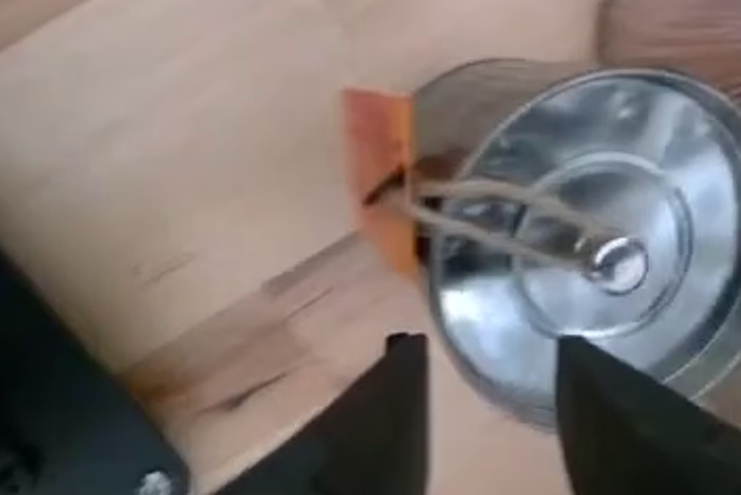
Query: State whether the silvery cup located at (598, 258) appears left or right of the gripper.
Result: right
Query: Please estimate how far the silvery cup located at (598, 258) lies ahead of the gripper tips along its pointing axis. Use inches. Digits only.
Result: 1.2
